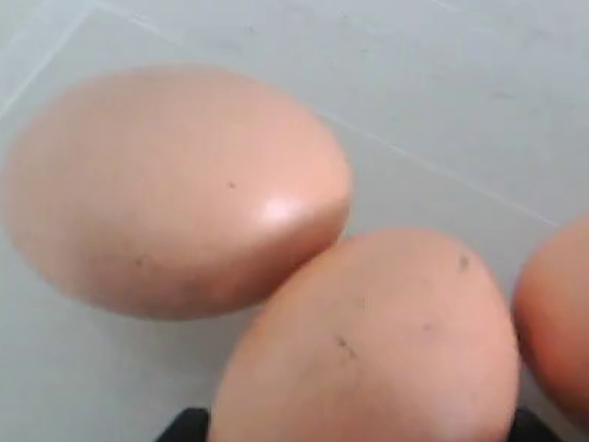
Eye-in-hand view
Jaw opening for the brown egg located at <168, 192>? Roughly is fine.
It measures about 6 centimeters.
